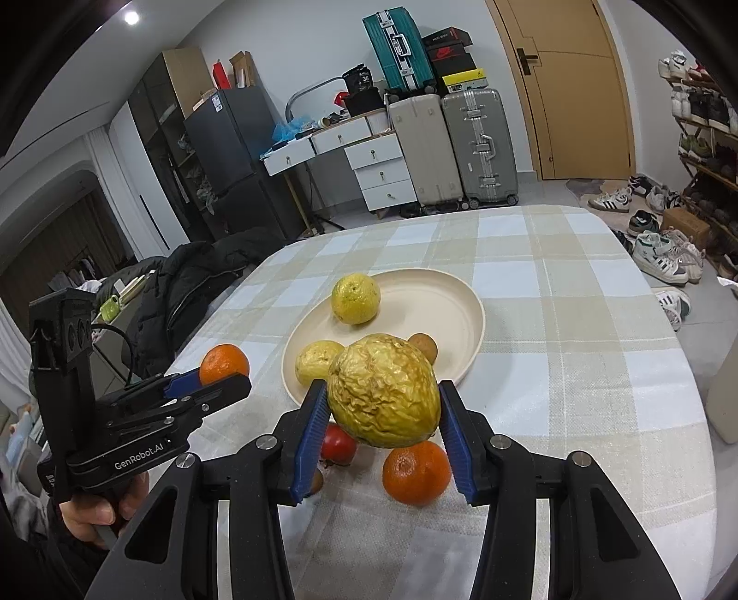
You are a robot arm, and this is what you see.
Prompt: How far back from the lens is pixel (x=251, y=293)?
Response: 53.4 cm

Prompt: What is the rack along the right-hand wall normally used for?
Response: It is normally used for storing shoes.

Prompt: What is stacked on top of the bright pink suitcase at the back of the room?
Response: There is no bright pink suitcase at the back of the room; the suitcases there are teal and grey.

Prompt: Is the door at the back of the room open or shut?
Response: Shut

